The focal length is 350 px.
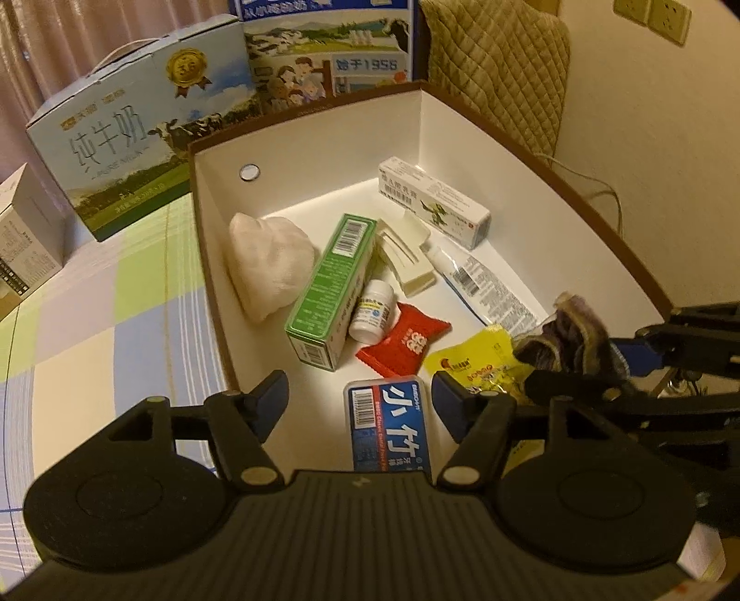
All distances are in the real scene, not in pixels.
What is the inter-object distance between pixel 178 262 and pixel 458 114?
325 millimetres

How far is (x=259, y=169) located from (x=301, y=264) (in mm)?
116

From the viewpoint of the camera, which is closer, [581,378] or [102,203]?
[581,378]

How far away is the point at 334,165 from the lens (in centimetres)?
35.1

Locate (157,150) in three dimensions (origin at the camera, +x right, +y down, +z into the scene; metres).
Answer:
(-0.246, -0.173, 0.333)

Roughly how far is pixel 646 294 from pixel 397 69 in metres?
0.369

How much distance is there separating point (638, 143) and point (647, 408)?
0.724 metres

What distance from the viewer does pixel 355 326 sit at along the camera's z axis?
26.1cm

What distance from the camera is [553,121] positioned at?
2.133ft

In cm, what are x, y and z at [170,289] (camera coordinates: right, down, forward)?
(-19.9, -0.6, 31.9)

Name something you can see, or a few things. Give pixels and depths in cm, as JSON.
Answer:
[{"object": "white carton", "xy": [433, 202], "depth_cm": 32.1}, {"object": "yellow packet", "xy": [476, 364], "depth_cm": 25.5}, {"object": "cream tray", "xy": [403, 253], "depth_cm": 29.4}, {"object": "blue floss-pick case", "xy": [389, 427], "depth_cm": 21.1}, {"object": "dark brown sock", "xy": [573, 342], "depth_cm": 13.8}, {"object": "red sachet", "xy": [401, 342], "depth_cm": 25.6}]

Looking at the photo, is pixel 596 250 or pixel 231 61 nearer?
pixel 596 250

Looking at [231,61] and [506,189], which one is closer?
[506,189]

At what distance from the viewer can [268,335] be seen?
0.276 metres

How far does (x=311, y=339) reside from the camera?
0.223 metres

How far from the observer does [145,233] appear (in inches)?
14.44

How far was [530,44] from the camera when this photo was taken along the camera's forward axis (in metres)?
0.487

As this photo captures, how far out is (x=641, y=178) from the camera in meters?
0.535
